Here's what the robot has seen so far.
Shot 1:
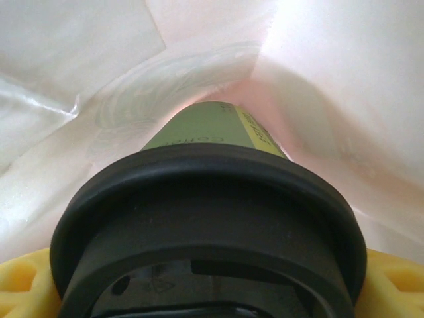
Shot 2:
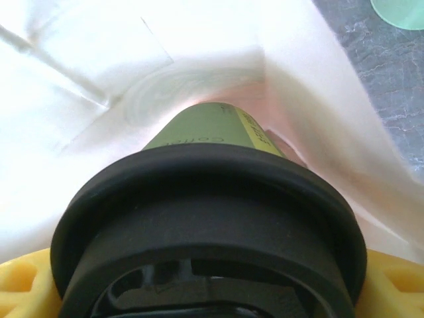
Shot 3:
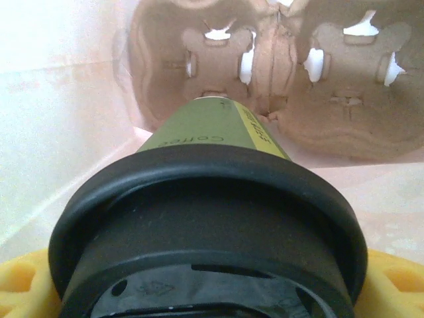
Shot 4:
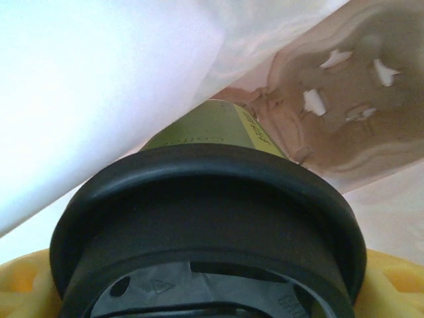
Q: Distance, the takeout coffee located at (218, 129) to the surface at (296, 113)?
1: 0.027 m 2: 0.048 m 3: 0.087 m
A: 3
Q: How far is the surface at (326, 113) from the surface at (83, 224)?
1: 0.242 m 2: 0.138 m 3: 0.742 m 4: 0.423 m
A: 2
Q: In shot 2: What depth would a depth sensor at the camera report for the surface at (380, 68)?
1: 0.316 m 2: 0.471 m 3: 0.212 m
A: 1
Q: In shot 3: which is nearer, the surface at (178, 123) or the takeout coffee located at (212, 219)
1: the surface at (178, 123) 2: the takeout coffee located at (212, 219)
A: 2
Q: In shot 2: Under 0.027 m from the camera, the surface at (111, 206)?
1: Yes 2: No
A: 2
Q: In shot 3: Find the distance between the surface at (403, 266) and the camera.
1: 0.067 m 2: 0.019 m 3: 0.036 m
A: 1
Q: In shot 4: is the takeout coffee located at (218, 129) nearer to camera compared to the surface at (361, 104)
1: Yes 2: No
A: 1
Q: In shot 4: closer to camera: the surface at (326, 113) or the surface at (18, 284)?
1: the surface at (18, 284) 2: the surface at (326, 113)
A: 1
